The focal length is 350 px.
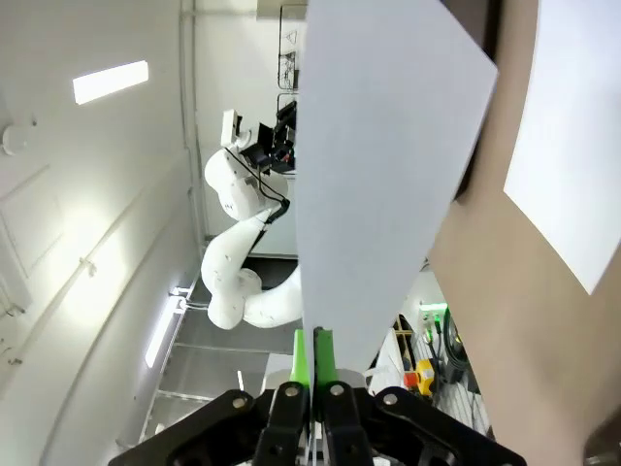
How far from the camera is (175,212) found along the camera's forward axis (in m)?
3.81

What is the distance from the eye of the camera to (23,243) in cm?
167.9

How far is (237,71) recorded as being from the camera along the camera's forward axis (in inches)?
145.55

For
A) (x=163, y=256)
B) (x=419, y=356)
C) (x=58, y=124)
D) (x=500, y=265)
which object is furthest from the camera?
(x=163, y=256)

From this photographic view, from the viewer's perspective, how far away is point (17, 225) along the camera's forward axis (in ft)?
5.33

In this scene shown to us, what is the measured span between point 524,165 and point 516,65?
136 millimetres

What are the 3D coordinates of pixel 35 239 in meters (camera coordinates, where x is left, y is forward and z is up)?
(1.691, 1.786, 0.034)

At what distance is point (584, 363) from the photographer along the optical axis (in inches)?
9.42

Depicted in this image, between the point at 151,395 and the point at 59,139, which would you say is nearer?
the point at 59,139

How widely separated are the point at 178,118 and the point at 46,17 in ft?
7.18

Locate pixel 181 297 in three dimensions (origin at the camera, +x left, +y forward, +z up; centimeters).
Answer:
(143.2, 399.3, -62.6)

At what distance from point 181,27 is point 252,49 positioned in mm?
883

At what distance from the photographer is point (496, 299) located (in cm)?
44.3

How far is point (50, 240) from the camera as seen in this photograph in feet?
6.34

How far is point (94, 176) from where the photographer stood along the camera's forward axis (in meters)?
2.34

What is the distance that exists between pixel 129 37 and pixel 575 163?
10.779ft

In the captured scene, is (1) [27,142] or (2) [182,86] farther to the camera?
(2) [182,86]
